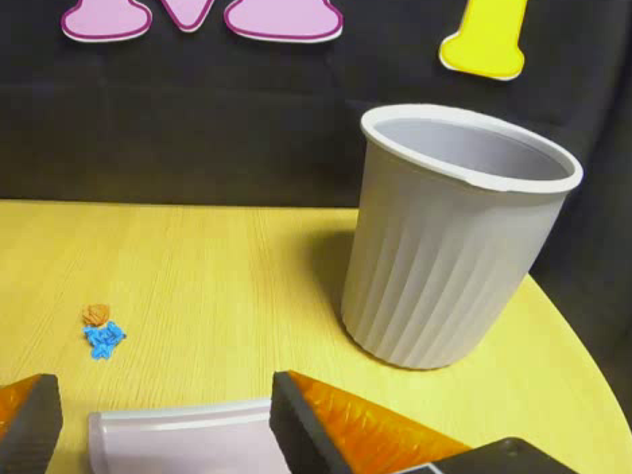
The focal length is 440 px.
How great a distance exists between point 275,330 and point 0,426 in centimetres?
40.8

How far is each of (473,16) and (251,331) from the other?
59.5 cm

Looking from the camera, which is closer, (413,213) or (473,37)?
(413,213)

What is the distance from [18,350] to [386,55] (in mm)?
648

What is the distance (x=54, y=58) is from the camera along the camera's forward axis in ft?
1.504

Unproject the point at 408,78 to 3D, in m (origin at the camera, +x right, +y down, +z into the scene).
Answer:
(0.158, -0.262, 0.617)

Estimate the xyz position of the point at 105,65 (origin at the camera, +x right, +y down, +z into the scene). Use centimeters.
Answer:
(-27.2, -26.7, 48.9)

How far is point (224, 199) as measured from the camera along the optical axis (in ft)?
2.305

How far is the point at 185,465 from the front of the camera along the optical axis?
0.306 metres

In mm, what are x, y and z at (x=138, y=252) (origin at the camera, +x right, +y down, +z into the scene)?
(-248, 28, 569)

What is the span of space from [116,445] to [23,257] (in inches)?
14.05

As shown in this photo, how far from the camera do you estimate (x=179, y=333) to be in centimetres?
45.4

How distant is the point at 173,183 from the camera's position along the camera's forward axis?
0.657 metres

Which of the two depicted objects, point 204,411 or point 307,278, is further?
point 307,278

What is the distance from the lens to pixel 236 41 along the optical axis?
0.516m

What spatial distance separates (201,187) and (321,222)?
0.687 feet

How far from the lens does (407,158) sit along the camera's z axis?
0.341 metres

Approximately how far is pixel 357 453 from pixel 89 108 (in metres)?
0.604

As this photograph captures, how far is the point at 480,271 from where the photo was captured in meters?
0.369

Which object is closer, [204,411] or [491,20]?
[204,411]

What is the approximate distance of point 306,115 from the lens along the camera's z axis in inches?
24.56
